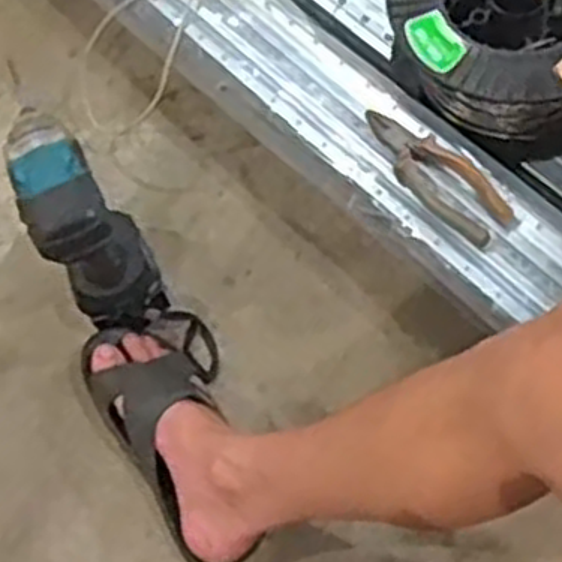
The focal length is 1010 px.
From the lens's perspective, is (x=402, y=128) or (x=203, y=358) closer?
(x=402, y=128)

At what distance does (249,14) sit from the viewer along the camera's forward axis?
0.988 metres

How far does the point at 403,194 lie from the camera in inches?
34.75

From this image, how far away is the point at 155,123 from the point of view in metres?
1.137

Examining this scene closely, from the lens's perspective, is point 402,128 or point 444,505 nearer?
point 444,505

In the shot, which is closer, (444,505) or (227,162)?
(444,505)

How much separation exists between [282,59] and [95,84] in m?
0.294

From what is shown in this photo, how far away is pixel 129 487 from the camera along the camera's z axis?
0.967 meters

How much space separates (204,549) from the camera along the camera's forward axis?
2.892 ft

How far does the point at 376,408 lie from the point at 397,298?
1.064ft

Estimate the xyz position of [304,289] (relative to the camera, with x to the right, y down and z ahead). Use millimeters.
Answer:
(25, 9, 1028)

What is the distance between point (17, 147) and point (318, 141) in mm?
257

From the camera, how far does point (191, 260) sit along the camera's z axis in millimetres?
1078

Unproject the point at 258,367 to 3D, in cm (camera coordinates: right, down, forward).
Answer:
(-2.1, 8.4, 100.3)

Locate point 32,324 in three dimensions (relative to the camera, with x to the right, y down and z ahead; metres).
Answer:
(-0.248, 0.043, 1.057)

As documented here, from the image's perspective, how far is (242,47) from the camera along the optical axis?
38.43 inches

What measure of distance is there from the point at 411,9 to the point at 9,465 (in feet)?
1.883

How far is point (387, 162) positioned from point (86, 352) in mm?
337

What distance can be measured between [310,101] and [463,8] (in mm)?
186

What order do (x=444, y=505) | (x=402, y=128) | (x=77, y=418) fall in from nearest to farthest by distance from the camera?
1. (x=444, y=505)
2. (x=402, y=128)
3. (x=77, y=418)

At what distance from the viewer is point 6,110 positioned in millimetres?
1180

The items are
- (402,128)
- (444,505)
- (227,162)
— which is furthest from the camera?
(227,162)

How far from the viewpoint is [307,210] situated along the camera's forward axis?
106.2 centimetres
